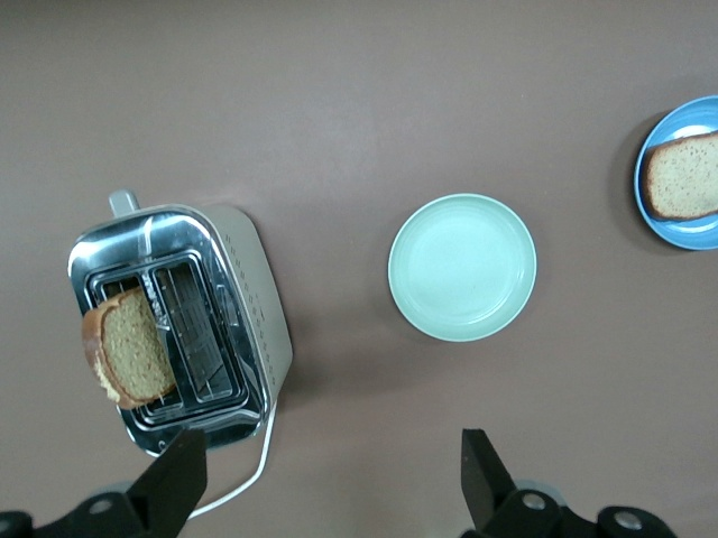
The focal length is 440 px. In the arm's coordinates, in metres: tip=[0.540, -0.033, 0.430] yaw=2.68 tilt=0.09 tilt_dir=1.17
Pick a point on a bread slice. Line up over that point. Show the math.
Bread slice: pixel (126, 353)
Where the gripper would land: (353, 263)
Gap right in the picture: about -0.206 m
Gap up in the picture: about -0.048 m
Picture right, in the arm's axes = (cos(yaw), sin(yaw)) = (cos(2.68), sin(2.68)) = (-0.895, 0.445)
Picture up, in the arm's axes = (-sin(yaw), cos(yaw)) = (-0.445, -0.895)
Move = gap right * picture right + gap up * picture up = -0.206 * (-0.895, 0.445) + (-0.048) * (-0.445, -0.895) = (0.206, -0.049) m
New position = tip + move = (0.540, -0.033) + (0.206, -0.049) = (0.746, -0.082) m
Length of the move = sqrt(0.206^2 + (-0.049)^2) = 0.212 m
Lined up to begin with (within 0.02 m)? 0.212 >= 0.02, so no
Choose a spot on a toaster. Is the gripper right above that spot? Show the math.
Toaster: pixel (198, 263)
Where the gripper would land: (353, 263)
Gap right in the picture: about -0.143 m
Gap up in the picture: about 0.030 m
Picture right, in the arm's axes = (cos(yaw), sin(yaw)) = (cos(2.68), sin(2.68)) = (-0.895, 0.445)
Picture up, in the arm's axes = (-sin(yaw), cos(yaw)) = (-0.445, -0.895)
Move = gap right * picture right + gap up * picture up = -0.143 * (-0.895, 0.445) + 0.030 * (-0.445, -0.895) = (0.115, -0.090) m
New position = tip + move = (0.540, -0.033) + (0.115, -0.090) = (0.655, -0.123) m
Length of the move = sqrt(0.115^2 + (-0.090)^2) = 0.146 m
Lined up (within 0.02 m)? 0.146 >= 0.02, so no
